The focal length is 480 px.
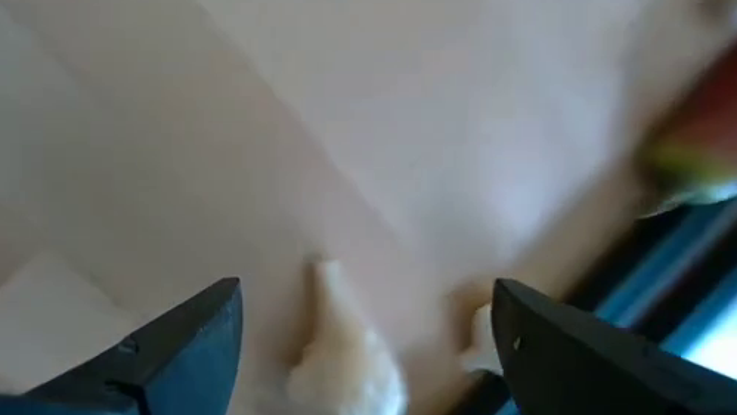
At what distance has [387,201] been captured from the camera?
0.205 metres

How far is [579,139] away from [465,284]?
87 mm

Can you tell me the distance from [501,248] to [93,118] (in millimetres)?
180

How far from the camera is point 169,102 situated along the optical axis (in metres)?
0.163

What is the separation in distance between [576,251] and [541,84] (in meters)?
0.087

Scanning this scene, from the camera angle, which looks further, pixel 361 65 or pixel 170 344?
pixel 361 65

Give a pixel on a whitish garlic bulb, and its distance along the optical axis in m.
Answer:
(349, 369), 0.184 m

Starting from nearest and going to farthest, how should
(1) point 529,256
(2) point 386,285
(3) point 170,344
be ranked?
(3) point 170,344 → (2) point 386,285 → (1) point 529,256

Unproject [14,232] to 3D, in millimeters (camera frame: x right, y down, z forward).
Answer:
(-120, 8, 152)

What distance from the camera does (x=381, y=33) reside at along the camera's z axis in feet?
0.616

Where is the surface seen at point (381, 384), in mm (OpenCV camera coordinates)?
(5, 67, 182)

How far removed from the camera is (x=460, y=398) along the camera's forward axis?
0.243 meters

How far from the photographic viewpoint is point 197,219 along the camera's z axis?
0.575 feet

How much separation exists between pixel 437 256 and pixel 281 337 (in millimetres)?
78

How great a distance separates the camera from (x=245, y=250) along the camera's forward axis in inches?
7.28

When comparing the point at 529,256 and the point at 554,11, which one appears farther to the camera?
the point at 529,256

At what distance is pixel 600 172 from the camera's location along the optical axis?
0.246m

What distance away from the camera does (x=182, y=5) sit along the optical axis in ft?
0.520
